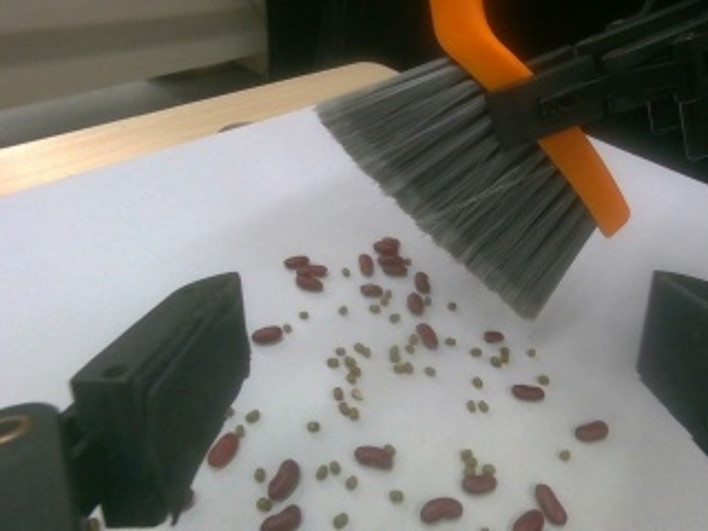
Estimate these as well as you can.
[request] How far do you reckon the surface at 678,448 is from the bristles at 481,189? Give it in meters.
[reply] 0.16 m
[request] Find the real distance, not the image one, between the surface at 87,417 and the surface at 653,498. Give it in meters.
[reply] 0.23 m
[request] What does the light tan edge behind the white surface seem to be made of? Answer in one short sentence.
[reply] It seems to be made of wood.
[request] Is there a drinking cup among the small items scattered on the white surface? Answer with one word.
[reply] No
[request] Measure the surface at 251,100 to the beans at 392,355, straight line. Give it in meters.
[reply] 0.36 m
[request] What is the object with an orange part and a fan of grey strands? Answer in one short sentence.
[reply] It is a brush.
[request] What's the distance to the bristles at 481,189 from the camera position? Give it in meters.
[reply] 0.20 m
